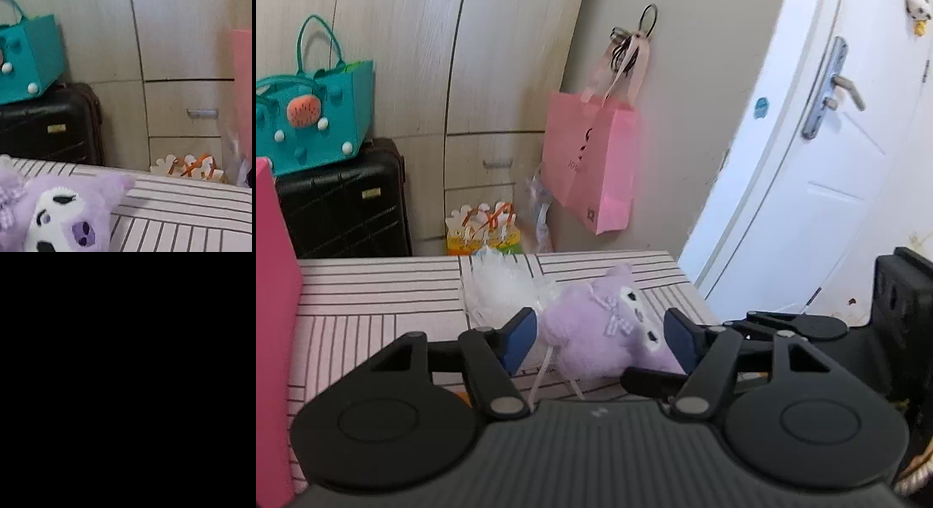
Q1. Which one is closer to the lens, the surface at (48, 35) or the striped table at (184, 225), in this image?
A1. The striped table at (184, 225)

Q2. Let me know whether the surface at (243, 230) is farther from the camera than 40 cm. Answer yes or no.
A2. No

Q3. how about the surface at (224, 203), is it farther than 50 cm from the camera
Answer yes or no.
A3. No

Q4. What distance separates the surface at (27, 115) from the camera?
A4. 81.3 cm

